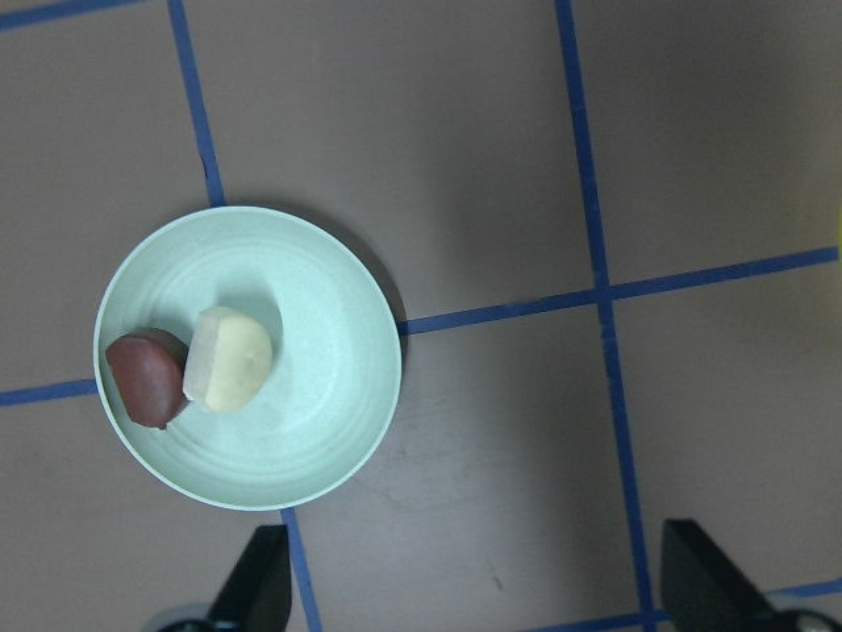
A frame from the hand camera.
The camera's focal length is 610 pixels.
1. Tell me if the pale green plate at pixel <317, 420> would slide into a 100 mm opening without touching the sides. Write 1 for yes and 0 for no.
0
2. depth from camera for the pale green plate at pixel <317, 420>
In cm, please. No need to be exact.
43 cm
